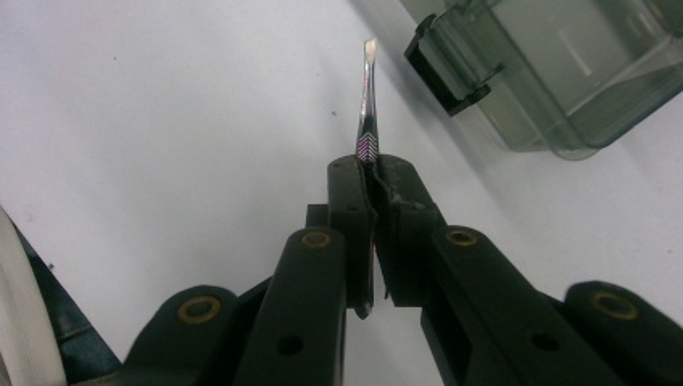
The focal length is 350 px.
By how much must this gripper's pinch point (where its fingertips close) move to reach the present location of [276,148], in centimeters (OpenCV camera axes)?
(-3.2, -2.2, 1.2)

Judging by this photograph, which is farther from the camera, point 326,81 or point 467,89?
point 326,81

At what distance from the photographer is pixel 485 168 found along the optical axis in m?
0.123

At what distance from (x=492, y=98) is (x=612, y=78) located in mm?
50

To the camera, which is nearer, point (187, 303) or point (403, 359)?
point (187, 303)

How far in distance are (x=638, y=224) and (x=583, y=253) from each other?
21 mm

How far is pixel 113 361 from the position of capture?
135 mm

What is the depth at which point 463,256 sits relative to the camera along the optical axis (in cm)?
6.9

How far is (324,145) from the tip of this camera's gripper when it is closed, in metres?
0.030

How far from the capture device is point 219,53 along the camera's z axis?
0.404ft

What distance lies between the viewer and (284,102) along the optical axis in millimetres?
124

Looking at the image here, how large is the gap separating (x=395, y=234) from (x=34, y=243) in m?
0.138

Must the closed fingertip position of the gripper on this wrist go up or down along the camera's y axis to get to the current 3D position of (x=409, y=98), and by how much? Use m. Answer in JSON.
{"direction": "up", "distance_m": 0.039}

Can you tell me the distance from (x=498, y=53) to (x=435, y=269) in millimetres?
55

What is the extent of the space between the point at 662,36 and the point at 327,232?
0.425 ft

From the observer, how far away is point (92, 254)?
0.426 ft

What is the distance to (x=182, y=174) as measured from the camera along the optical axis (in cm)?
12.7

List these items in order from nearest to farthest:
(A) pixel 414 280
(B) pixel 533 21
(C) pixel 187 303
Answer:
1. (C) pixel 187 303
2. (A) pixel 414 280
3. (B) pixel 533 21

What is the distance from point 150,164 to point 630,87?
0.517 ft

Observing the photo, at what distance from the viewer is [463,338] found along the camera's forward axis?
6.3 centimetres

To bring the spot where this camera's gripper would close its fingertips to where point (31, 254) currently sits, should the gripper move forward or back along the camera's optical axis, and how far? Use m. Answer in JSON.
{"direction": "forward", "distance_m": 0.019}

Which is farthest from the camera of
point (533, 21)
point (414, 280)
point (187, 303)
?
point (533, 21)

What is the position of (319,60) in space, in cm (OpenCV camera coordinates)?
(-0.7, -4.6, 12.2)

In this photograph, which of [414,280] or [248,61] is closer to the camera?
[414,280]

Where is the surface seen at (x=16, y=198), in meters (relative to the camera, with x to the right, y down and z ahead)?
(-0.121, 0.002, 0.130)

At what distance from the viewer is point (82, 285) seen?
0.131 m

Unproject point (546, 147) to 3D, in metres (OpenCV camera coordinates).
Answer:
(0.058, -0.013, 0.098)
